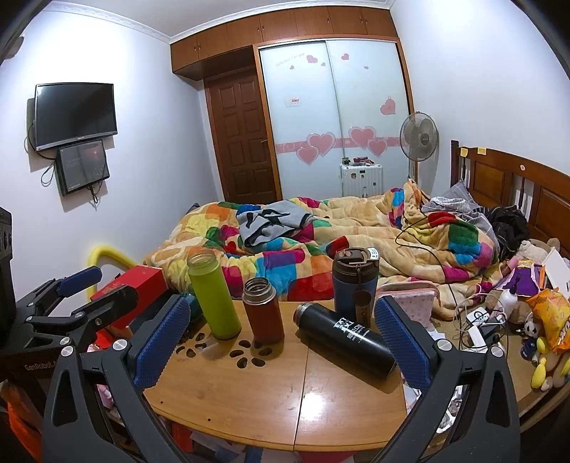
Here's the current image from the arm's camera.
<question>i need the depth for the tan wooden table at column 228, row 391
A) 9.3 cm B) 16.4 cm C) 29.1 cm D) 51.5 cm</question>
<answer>C)</answer>
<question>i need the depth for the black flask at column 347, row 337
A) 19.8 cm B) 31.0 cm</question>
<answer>B)</answer>
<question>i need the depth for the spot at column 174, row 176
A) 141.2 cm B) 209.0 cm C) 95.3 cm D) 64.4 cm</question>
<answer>B)</answer>
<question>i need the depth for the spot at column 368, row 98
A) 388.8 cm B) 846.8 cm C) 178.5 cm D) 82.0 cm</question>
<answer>C)</answer>
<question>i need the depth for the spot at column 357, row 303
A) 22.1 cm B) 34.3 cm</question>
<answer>B)</answer>
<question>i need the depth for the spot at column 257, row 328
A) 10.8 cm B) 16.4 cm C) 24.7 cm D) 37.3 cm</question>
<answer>D)</answer>
